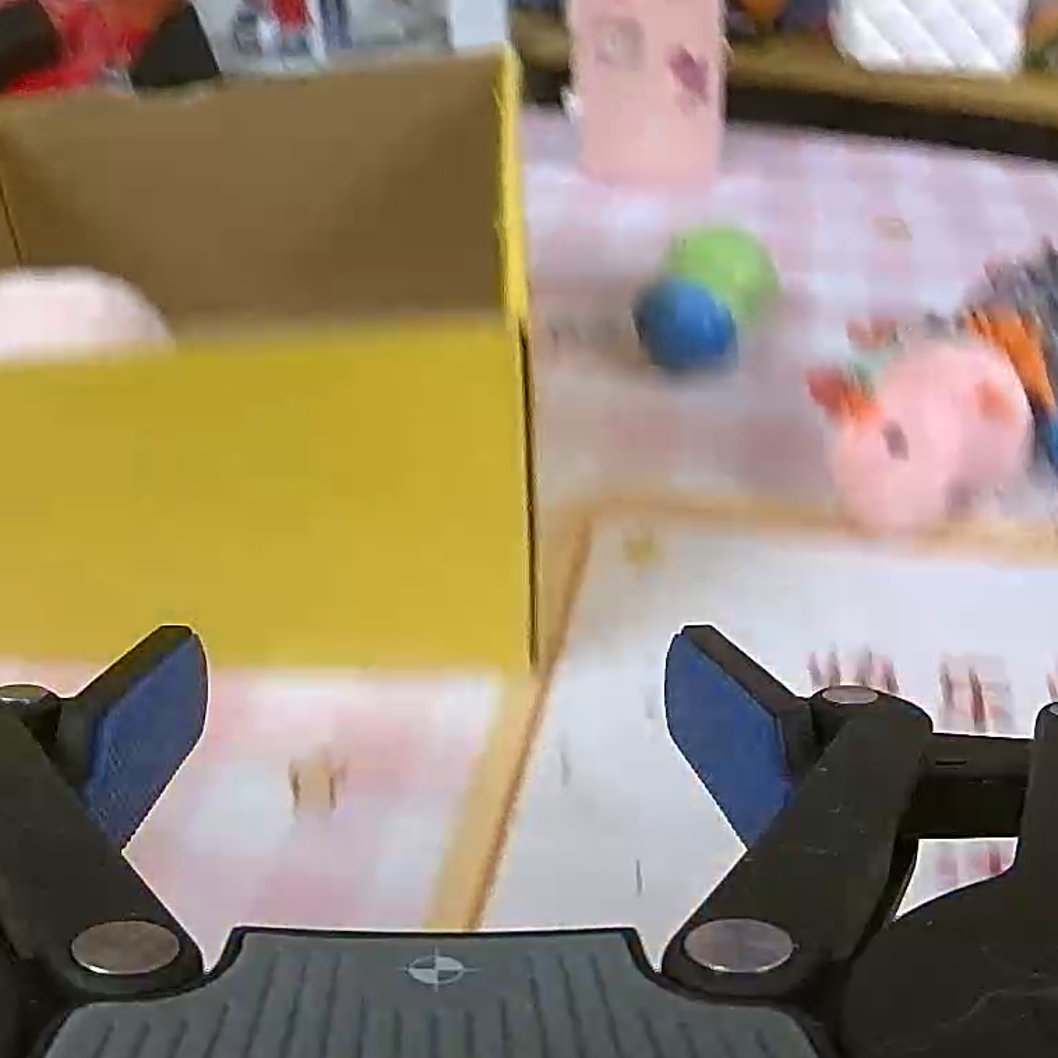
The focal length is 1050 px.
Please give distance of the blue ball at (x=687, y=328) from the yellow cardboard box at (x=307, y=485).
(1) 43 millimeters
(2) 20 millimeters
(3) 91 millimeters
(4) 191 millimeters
4
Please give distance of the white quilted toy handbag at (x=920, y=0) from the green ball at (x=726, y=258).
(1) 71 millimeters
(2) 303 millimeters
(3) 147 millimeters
2
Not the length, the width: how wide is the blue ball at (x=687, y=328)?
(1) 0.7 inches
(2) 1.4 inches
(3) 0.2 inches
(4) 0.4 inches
2
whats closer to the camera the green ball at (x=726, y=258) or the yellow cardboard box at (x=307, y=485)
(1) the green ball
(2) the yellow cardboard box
2
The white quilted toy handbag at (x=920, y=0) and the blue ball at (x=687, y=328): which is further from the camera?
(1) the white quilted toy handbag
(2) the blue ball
1
